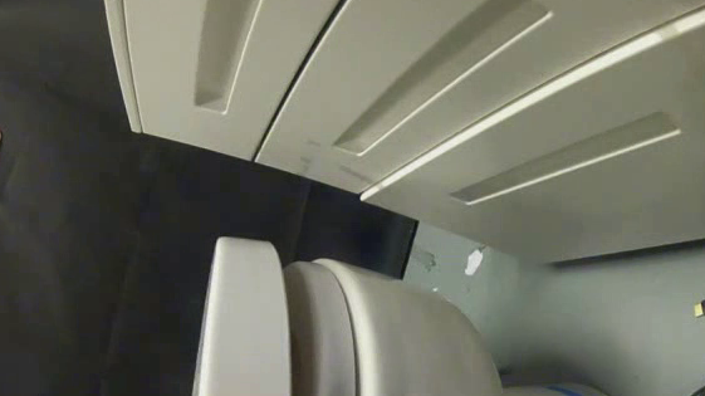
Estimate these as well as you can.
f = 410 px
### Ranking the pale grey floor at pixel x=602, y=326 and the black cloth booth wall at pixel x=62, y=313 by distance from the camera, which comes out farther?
the black cloth booth wall

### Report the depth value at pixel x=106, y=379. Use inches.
29.8 in

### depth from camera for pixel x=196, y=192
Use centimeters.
91.1 cm

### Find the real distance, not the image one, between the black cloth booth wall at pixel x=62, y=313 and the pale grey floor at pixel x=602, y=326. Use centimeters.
102.0 cm

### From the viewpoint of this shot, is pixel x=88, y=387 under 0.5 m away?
nope

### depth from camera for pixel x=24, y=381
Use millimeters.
661 mm

